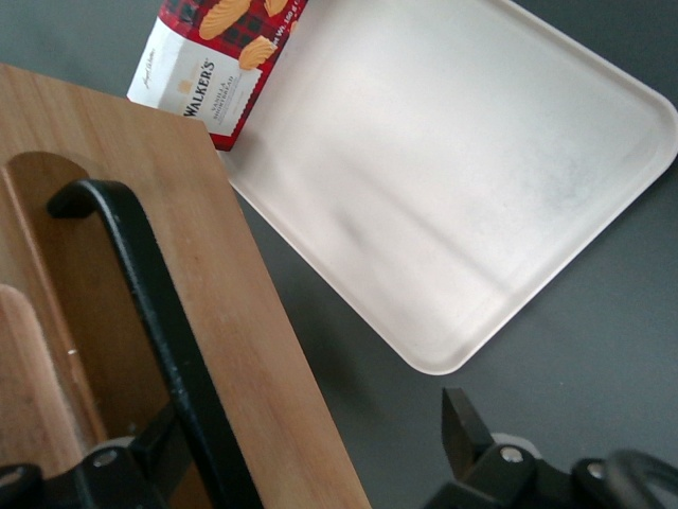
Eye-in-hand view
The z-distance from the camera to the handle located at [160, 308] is 12.3 centimeters.
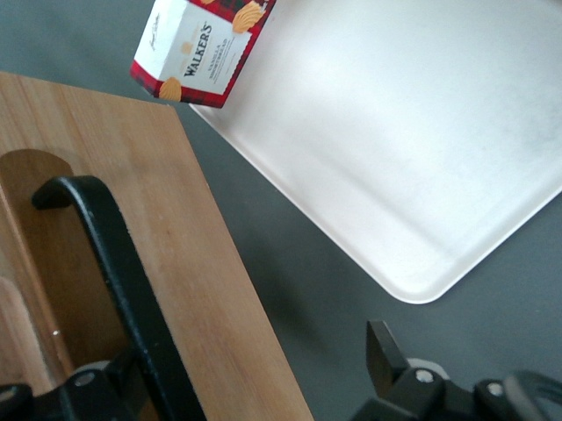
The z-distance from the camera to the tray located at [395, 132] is 31.9 centimeters.
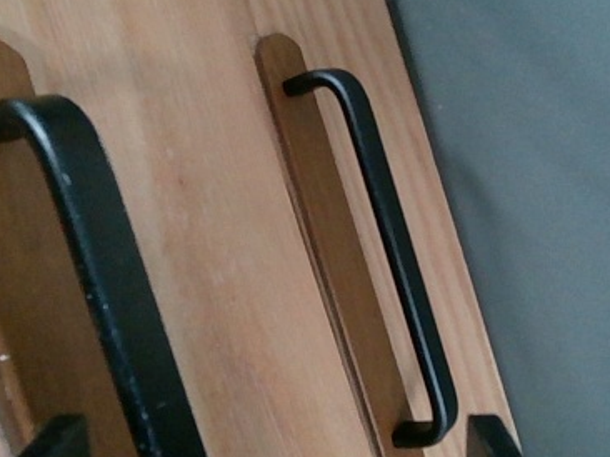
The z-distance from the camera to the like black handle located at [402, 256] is 26.0 centimeters.
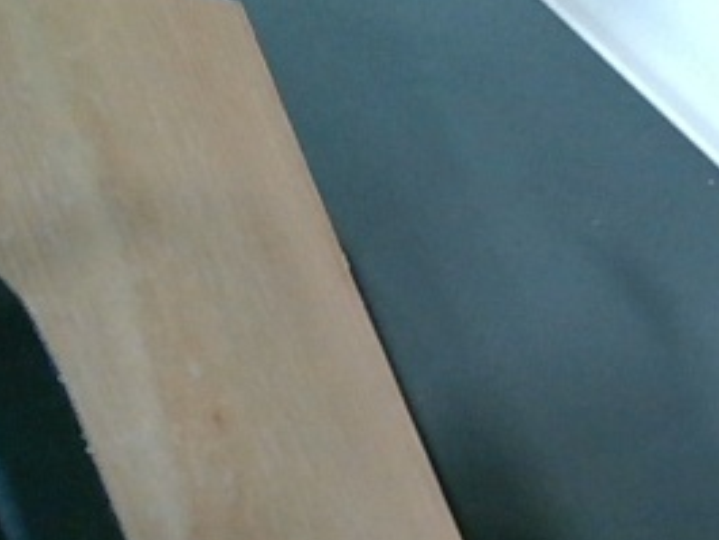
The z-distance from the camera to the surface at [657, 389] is 36.8 centimeters.
